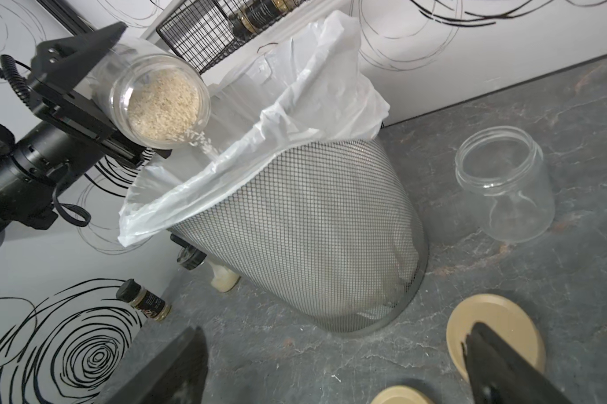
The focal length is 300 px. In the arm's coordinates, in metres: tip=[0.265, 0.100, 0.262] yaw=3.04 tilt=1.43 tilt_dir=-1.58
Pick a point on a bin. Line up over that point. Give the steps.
Bin: at (312, 227)
Where the gripper would land: below the picture
Offset right in the picture ≈ -0.078 m
Offset up in the picture ≈ 0.143 m
Picture right, in the arm's axes = (cos(yaw), sin(yaw)) = (cos(3.04), sin(3.04)) = (-0.995, 0.101)
Picture up, in the arm's axes = (-sin(yaw), cos(yaw)) = (-0.101, -0.995)
Move = offset right × picture right + offset up × picture up = -0.078 × (-0.995, 0.101) + 0.143 × (-0.101, -0.995) = (0.063, -0.150) m
New position = tip + move = (0.265, 0.100) + (0.063, -0.150) = (0.328, -0.050) m
Distance to move = √(0.063² + (-0.150)²) = 0.163 m
Lined up to begin with (within 0.02 m)? 0.163 ≥ 0.02, so no
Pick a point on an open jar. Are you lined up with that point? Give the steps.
Open jar: at (161, 99)
Where the gripper would land: below the picture
Offset right in the picture ≈ -0.150 m
Offset up in the picture ≈ 0.214 m
Picture right, in the arm's axes = (cos(yaw), sin(yaw)) = (cos(3.04), sin(3.04)) = (-0.995, 0.101)
Picture up, in the arm's axes = (-sin(yaw), cos(yaw)) = (-0.101, -0.995)
Move = offset right × picture right + offset up × picture up = -0.150 × (-0.995, 0.101) + 0.214 × (-0.101, -0.995) = (0.128, -0.228) m
New position = tip + move = (0.265, 0.100) + (0.128, -0.228) = (0.393, -0.128) m
Distance to move = √(0.128² + (-0.228)²) = 0.261 m
Lined up (within 0.02 m)? 0.261 ≥ 0.02, so no
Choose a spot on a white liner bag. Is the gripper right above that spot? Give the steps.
White liner bag: at (312, 90)
Where the gripper would land: below the picture
Offset right in the picture ≈ -0.013 m
Offset up in the picture ≈ 0.171 m
Picture right, in the arm's axes = (cos(yaw), sin(yaw)) = (cos(3.04), sin(3.04)) = (-0.995, 0.101)
Picture up, in the arm's axes = (-sin(yaw), cos(yaw)) = (-0.101, -0.995)
Move = offset right × picture right + offset up × picture up = -0.013 × (-0.995, 0.101) + 0.171 × (-0.101, -0.995) = (-0.004, -0.171) m
New position = tip + move = (0.265, 0.100) + (-0.004, -0.171) = (0.261, -0.071) m
Distance to move = √((-0.004)² + (-0.171)²) = 0.171 m
Lined up (within 0.02 m)? 0.171 ≥ 0.02, so no
